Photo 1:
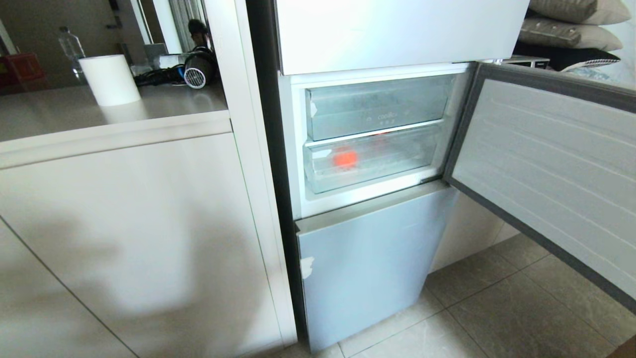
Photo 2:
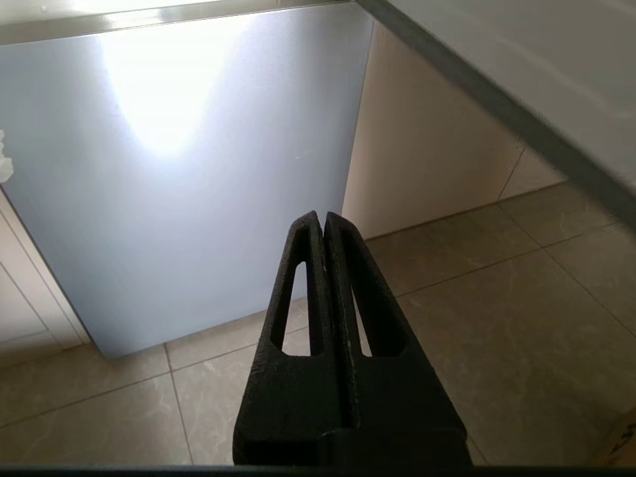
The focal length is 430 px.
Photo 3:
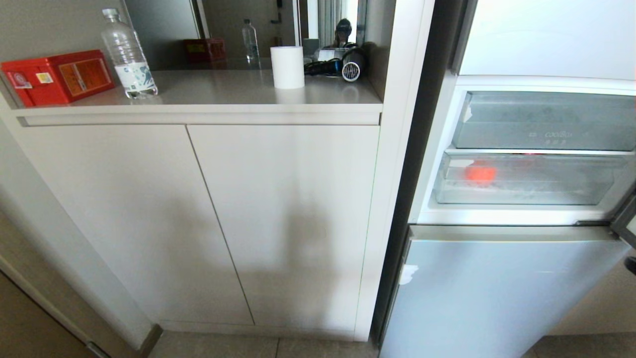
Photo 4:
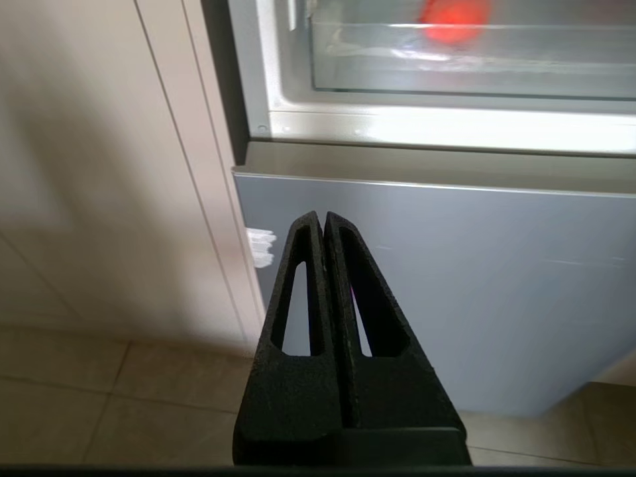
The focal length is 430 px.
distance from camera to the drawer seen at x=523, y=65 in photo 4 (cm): 45.7
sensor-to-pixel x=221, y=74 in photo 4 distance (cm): 50.6
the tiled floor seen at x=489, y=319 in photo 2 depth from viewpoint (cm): 128.6
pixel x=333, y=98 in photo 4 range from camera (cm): 49.2
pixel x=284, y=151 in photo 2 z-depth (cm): 81.9
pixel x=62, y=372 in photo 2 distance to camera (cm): 103.6
